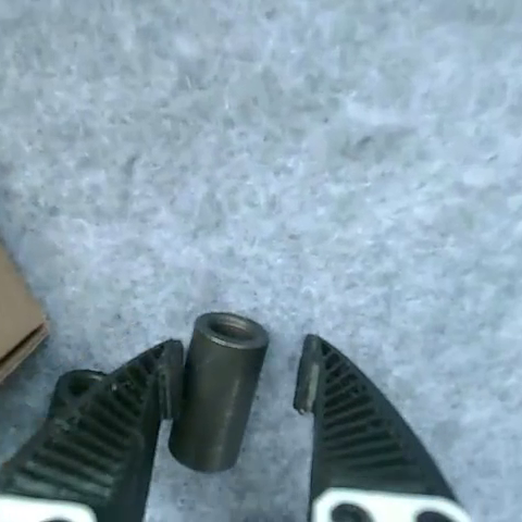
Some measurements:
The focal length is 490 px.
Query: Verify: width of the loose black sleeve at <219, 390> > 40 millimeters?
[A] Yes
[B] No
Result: B
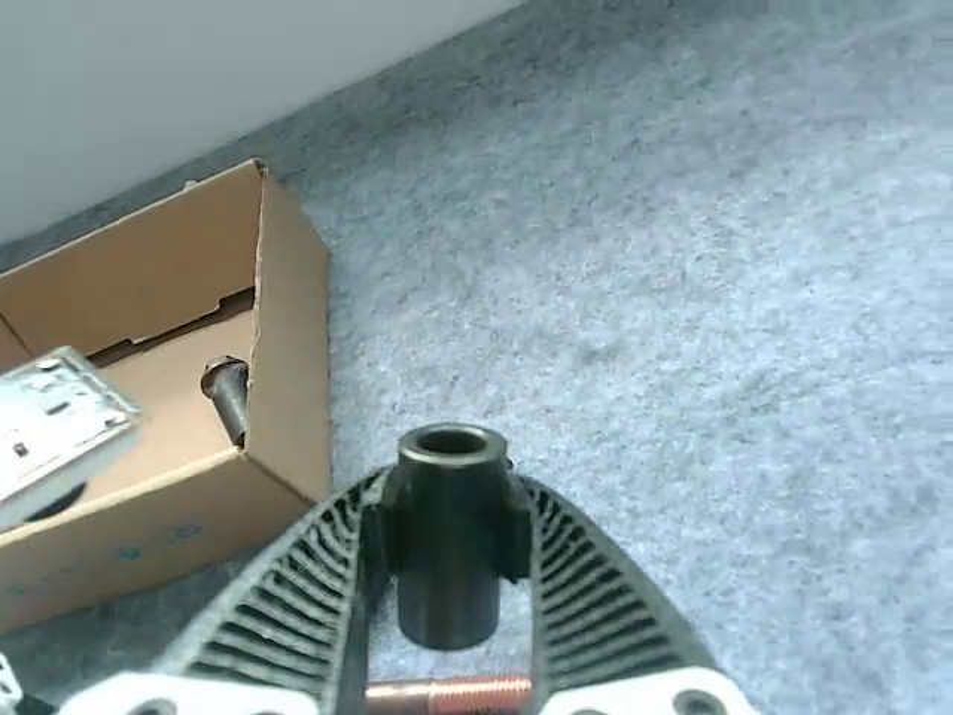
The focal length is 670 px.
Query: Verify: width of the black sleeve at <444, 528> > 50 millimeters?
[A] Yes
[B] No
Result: B
